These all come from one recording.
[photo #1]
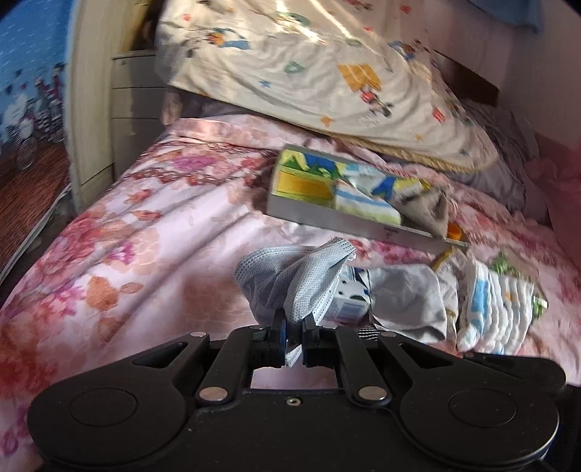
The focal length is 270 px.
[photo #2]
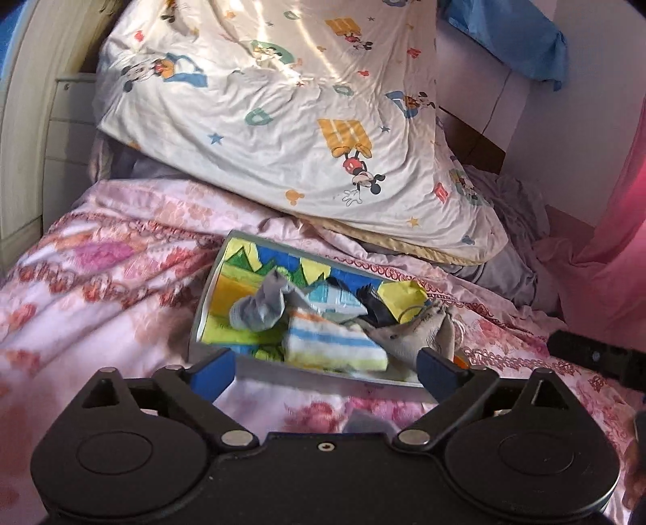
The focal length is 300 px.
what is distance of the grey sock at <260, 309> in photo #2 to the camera ~30.3 centimeters
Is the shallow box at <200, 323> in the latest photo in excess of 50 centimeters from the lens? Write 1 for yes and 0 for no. 0
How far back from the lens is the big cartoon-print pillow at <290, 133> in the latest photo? ~52.2 centimeters
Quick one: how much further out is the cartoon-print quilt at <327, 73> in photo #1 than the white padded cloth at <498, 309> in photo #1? ~33.6 centimeters
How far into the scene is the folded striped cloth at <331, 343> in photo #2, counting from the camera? ~30.9 centimeters
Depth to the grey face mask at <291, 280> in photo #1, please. ~13.8 centimeters
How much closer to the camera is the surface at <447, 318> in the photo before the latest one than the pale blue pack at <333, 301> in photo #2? 12.1 centimeters
